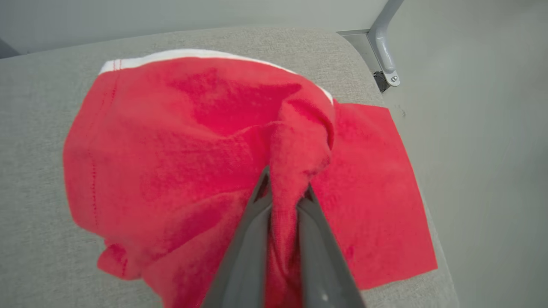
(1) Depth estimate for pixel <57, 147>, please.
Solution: Approximately 16.4 cm.
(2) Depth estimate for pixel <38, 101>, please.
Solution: Approximately 17.4 cm.
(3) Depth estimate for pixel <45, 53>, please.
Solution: Approximately 19.7 cm.
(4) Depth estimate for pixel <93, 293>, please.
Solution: Approximately 14.1 cm.
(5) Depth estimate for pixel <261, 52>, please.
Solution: Approximately 23.4 cm.
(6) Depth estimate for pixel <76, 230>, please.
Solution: Approximately 14.9 cm.
